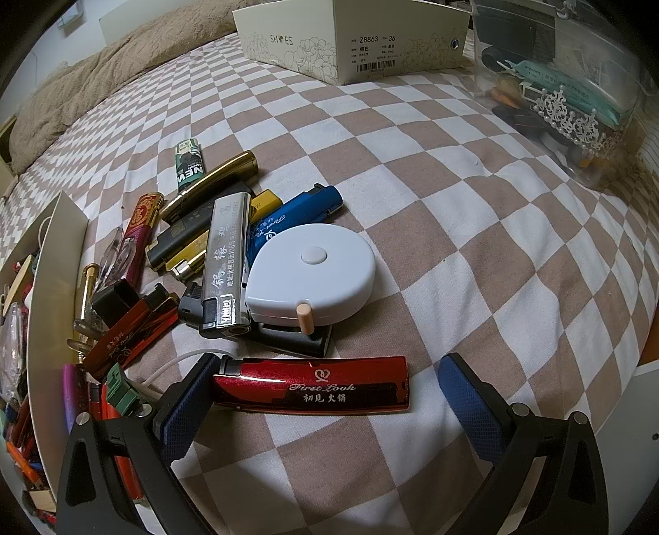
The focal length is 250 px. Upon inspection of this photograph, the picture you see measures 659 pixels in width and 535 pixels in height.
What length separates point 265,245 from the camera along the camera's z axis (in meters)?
0.108

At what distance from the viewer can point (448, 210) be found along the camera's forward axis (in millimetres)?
129

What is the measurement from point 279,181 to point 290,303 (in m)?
0.098

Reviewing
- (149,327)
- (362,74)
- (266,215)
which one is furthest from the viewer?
(362,74)

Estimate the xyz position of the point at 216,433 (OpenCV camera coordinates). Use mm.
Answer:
(-50, 65, 88)

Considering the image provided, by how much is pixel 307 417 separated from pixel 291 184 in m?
0.131

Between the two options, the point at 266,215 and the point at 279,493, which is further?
the point at 266,215

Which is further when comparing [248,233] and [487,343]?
[248,233]

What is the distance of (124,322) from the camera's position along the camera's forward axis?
0.326 ft

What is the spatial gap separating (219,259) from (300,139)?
0.119 metres

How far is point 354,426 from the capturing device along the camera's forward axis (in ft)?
0.286

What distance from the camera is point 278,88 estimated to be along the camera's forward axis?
223 mm

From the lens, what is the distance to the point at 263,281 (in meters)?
0.095

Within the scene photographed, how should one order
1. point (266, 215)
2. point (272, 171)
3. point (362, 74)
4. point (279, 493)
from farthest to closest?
1. point (362, 74)
2. point (272, 171)
3. point (266, 215)
4. point (279, 493)

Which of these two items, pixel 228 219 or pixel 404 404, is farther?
pixel 228 219

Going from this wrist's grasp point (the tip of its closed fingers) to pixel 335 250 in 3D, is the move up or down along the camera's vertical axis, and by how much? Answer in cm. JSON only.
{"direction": "up", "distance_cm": 5.1}

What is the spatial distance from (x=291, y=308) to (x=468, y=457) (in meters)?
0.095

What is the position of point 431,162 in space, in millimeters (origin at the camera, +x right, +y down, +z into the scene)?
(68, -83, 151)

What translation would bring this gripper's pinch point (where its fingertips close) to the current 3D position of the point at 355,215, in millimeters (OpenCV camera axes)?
(12, -73, 6)

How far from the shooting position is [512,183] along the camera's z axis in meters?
0.137

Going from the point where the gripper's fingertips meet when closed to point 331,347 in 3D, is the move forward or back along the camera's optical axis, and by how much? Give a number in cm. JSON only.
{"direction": "back", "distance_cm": 2.6}

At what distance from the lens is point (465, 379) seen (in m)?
0.077

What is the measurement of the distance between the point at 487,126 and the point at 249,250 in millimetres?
242

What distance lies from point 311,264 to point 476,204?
4.23 inches

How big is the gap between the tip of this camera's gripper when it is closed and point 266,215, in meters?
0.084

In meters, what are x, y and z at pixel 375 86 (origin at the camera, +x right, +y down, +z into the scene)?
(0.046, -0.209, 0.208)

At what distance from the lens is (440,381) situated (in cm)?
9.1
